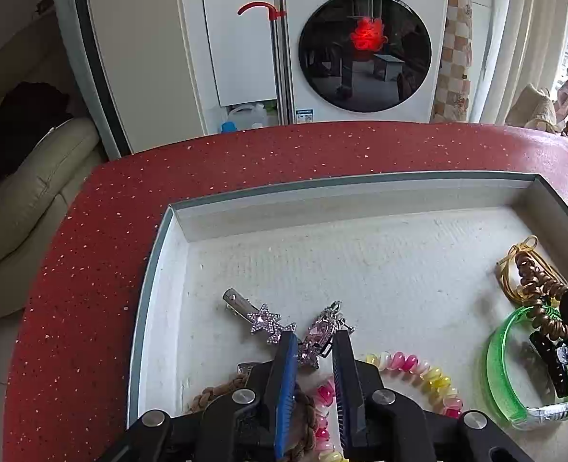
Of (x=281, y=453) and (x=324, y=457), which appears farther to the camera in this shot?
(x=324, y=457)

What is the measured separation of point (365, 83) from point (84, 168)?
3.283 feet

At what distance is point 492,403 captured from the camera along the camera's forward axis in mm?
101

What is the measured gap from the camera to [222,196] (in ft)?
0.599

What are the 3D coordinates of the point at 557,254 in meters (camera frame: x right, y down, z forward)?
(0.210, 0.011, 0.156)

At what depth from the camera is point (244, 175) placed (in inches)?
10.25

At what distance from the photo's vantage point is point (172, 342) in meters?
0.148

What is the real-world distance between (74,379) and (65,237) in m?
0.156

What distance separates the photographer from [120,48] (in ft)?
1.979

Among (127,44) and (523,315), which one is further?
(127,44)

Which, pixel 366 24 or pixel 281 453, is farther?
pixel 366 24

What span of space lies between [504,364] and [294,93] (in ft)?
3.550

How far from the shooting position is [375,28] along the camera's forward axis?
32.76 inches

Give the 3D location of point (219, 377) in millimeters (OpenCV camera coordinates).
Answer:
(-34, 73, 134)

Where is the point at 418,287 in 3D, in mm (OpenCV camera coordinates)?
(77, 32, 156)

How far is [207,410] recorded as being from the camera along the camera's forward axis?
0.066 m

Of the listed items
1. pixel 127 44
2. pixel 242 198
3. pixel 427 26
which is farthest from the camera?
pixel 427 26

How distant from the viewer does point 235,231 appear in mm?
199

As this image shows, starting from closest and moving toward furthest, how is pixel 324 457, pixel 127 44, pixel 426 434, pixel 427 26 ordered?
pixel 426 434 → pixel 324 457 → pixel 127 44 → pixel 427 26

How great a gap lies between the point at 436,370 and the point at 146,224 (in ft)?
0.757

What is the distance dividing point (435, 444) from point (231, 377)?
106 mm

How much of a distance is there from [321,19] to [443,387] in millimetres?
1066

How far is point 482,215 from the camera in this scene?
19.3cm
